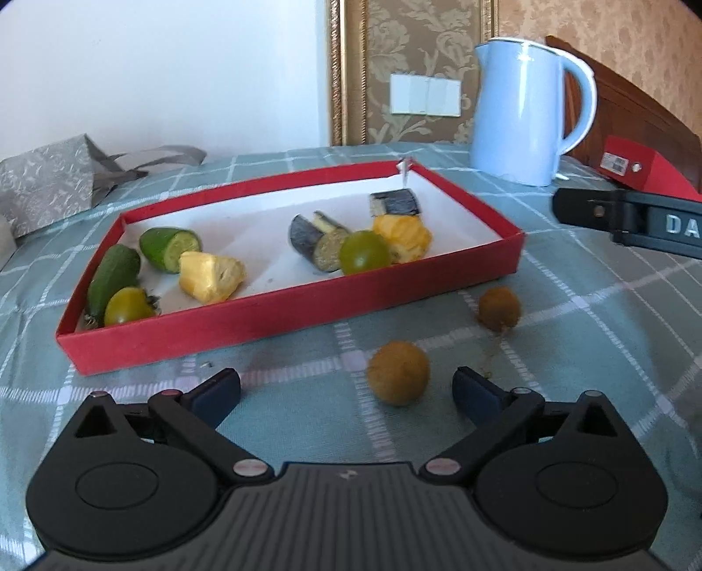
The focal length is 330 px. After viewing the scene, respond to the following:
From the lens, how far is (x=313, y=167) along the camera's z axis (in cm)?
46.1

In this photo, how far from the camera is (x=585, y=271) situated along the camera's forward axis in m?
0.241

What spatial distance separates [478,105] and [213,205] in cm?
42.8

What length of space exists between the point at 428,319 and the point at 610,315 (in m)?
0.155

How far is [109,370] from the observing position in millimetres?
153

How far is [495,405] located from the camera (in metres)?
0.099

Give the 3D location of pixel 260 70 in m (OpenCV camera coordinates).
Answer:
(-0.191, -0.484, 0.580)

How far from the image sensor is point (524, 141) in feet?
1.322

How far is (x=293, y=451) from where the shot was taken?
0.423ft

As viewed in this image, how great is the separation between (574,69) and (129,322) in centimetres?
61.5

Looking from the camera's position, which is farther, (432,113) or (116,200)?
(432,113)

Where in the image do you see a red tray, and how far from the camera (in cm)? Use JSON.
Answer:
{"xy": [290, 316], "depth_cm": 17.5}

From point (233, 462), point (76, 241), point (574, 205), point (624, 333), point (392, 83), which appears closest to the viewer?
point (233, 462)

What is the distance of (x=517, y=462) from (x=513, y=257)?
0.192 meters

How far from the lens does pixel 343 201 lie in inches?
12.91

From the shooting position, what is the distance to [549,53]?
320 millimetres

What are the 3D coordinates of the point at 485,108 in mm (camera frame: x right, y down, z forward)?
(215, -286, 422)

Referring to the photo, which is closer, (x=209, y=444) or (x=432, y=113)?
(x=209, y=444)
